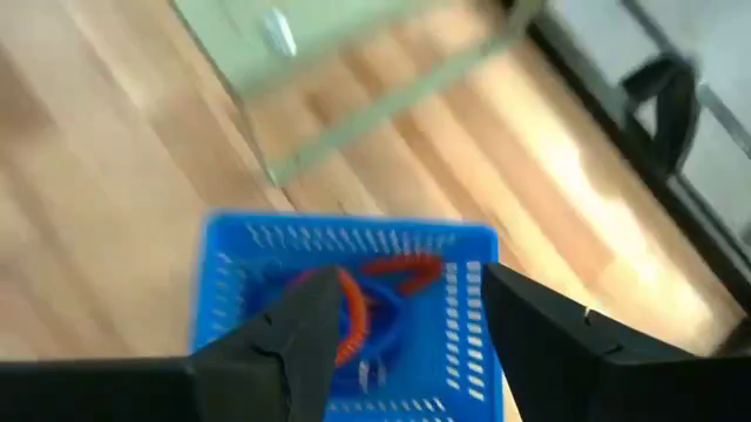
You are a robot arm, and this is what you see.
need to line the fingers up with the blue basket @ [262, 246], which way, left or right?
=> left
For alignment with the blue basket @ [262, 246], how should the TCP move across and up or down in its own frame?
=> left: 80 mm and down: 40 mm
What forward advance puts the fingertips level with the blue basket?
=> approx. 100 mm
